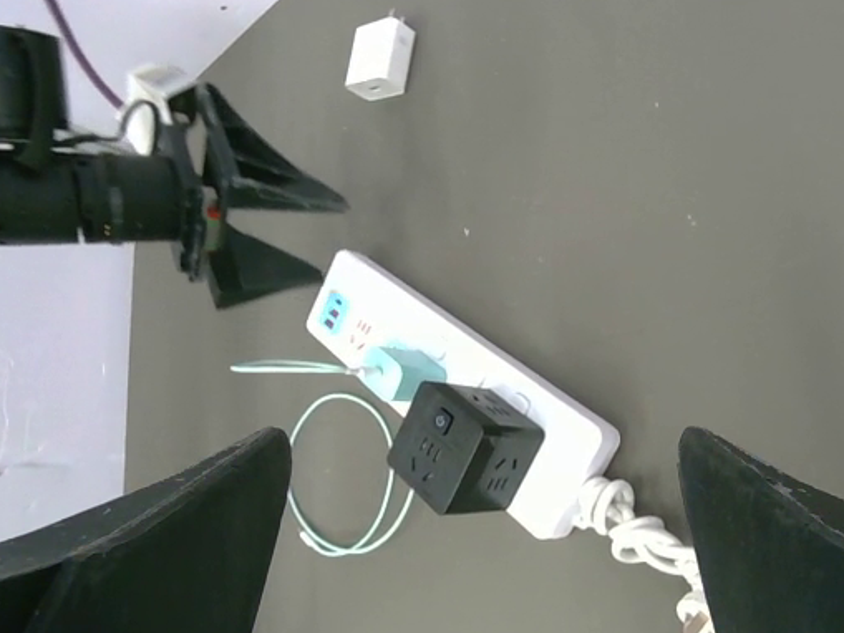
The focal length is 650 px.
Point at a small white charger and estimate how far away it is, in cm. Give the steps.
Pixel: (378, 58)
Edges: (372, 99), (388, 16)
Apparent span = sqrt((388 - 372)^2 + (99 - 16)^2) = 85 px
Physical span: about 7.2 cm
Distance = focal length * physical span / apparent span = 650 * 7.2 / 85 = 55.1 cm
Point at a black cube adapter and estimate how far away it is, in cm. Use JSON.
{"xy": [463, 448], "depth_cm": 36.3}
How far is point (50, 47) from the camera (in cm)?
36.4
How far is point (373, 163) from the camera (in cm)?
59.7
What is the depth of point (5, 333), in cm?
81.3
